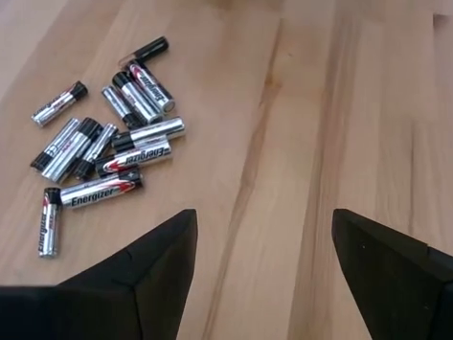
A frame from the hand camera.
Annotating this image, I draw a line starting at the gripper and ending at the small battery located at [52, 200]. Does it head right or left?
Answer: left
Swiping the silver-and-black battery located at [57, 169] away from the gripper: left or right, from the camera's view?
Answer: left
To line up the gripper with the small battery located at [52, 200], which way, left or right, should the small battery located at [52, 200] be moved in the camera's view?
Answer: right
